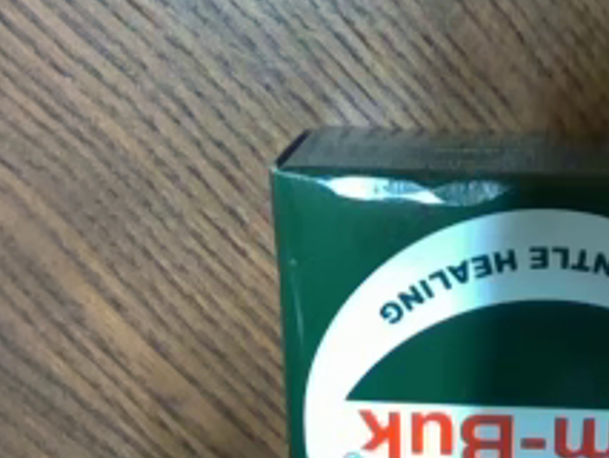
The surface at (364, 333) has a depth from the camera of 10.9 cm.
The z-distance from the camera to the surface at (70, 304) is 14.4 cm.
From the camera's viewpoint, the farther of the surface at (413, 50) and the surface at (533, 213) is the surface at (413, 50).
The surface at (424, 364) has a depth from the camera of 10.9 cm.
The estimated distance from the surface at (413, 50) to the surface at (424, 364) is 4.3 cm.
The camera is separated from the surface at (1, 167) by 14.0 cm.
